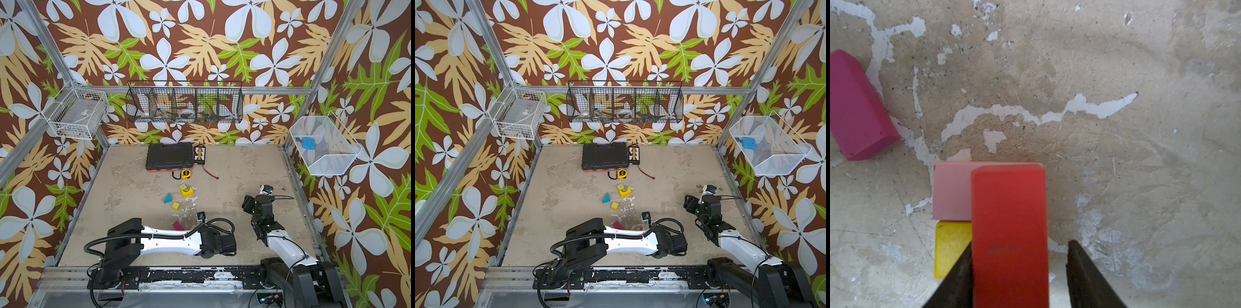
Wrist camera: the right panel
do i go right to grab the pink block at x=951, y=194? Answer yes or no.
No

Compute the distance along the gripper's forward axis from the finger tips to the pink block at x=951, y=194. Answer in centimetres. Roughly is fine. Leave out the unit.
2

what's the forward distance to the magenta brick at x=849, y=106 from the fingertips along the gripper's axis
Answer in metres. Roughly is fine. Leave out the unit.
0.05

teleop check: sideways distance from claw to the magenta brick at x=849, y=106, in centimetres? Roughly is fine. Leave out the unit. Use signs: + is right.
-11

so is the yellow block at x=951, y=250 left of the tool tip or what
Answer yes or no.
Yes

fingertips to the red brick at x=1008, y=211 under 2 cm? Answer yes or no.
No

